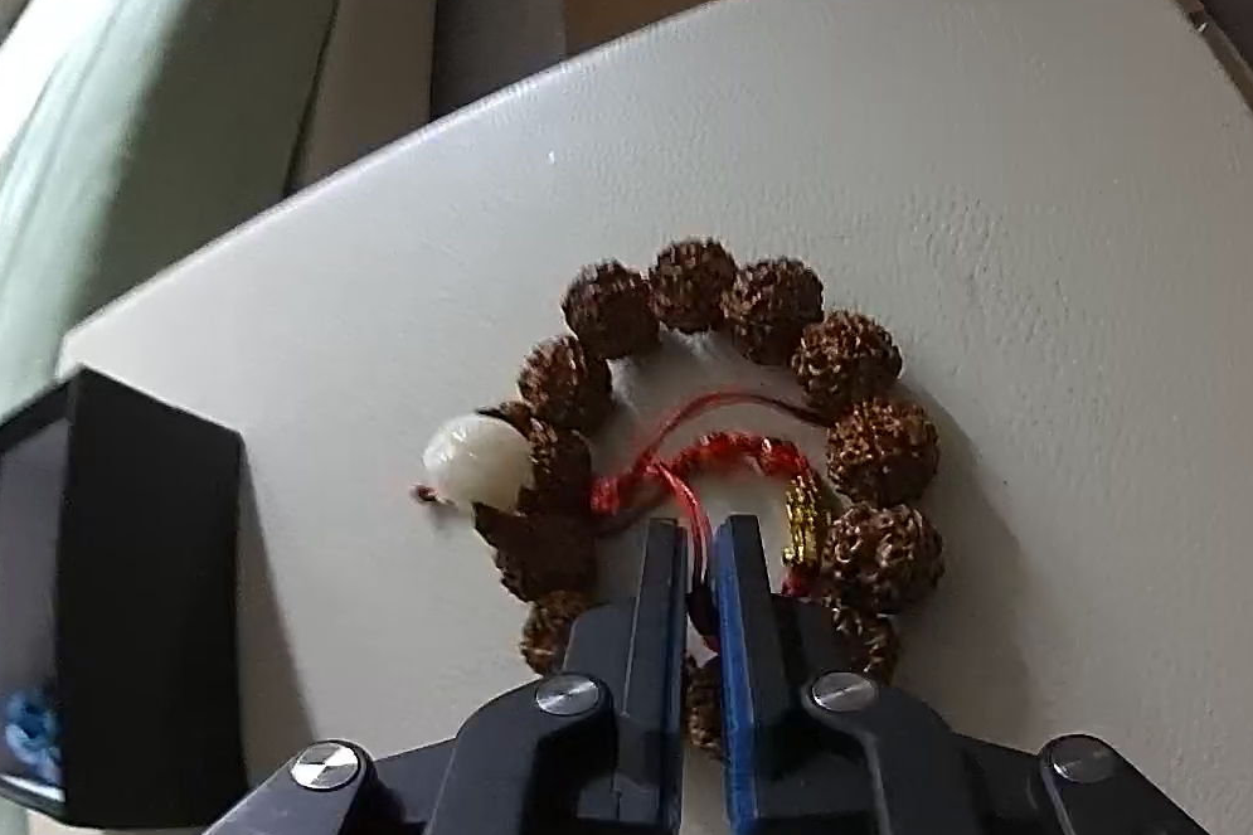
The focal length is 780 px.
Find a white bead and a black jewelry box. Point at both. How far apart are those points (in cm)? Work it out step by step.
White bead: at (480, 459), depth: about 12.7 cm
Black jewelry box: at (96, 709), depth: about 12.3 cm
Gap in the image plane: about 11.8 cm
Depth gap = 12.7 - 12.3 = 0.4 cm
Distance = sqrt(gap in the image plane^2 + depth gap^2) = sqrt(11.8^2 + 0.4^2) = 11.8 cm
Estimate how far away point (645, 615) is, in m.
0.097
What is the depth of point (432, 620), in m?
0.154
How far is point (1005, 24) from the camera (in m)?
0.152
